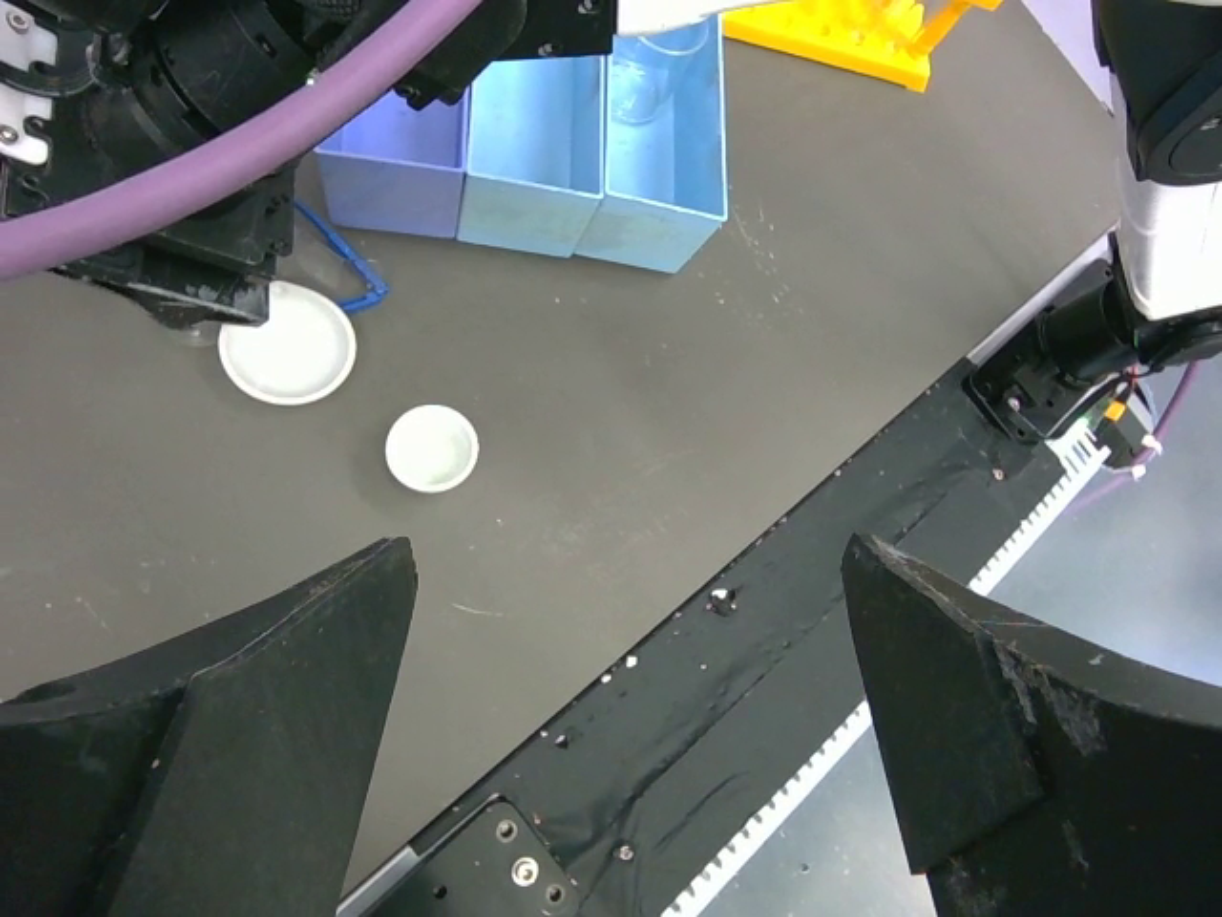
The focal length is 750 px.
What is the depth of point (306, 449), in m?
0.397
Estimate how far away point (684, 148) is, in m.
0.487
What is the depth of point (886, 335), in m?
0.531
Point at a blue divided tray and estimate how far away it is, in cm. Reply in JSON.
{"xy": [531, 191], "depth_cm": 39.7}
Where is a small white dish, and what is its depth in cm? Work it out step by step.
Pixel: (291, 362)
Opposite edges: (243, 390), (337, 307)
Apparent span = √((337 − 243)² + (390 − 307)²) = 125 px
Actual span ≈ 6.5 cm
Distance = focal length × actual span / apparent span = 750 × 6.5 / 125 = 39.0 cm
